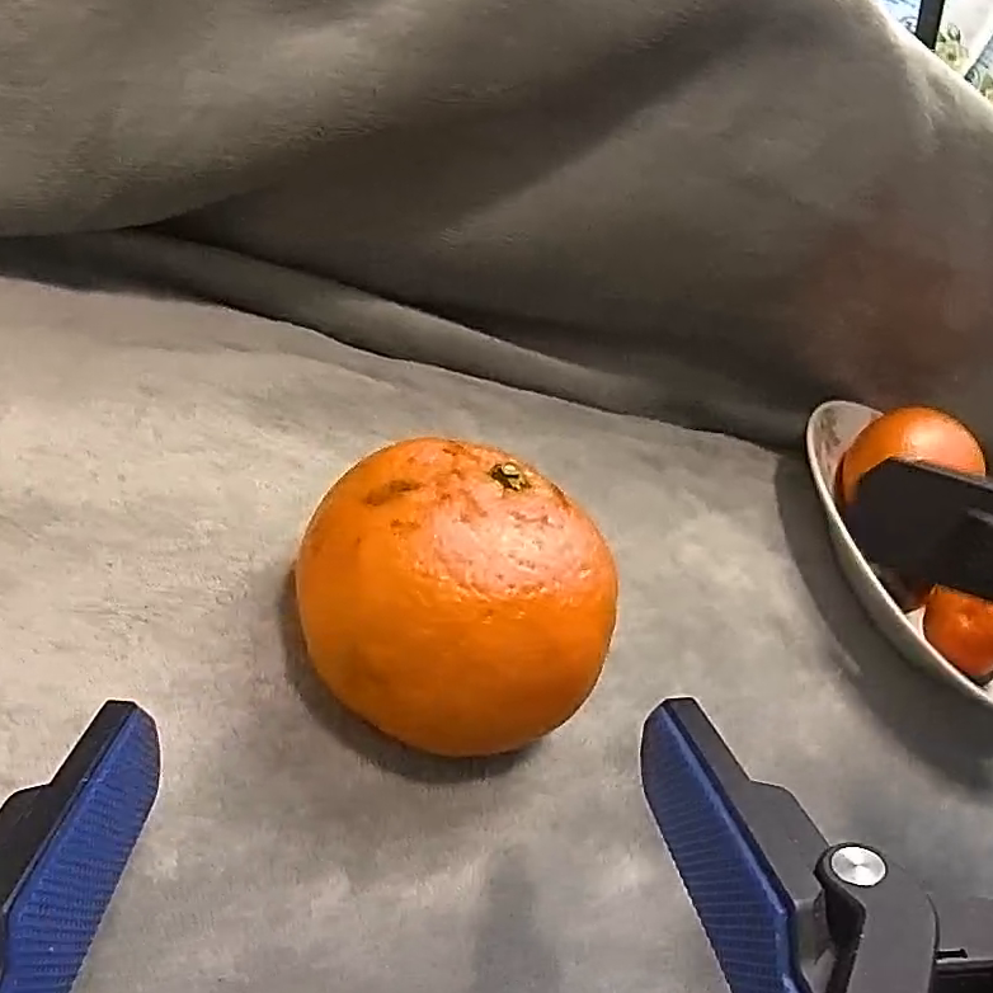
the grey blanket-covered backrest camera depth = 18.7 cm
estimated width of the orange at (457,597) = 6.9 cm
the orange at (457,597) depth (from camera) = 14.5 cm
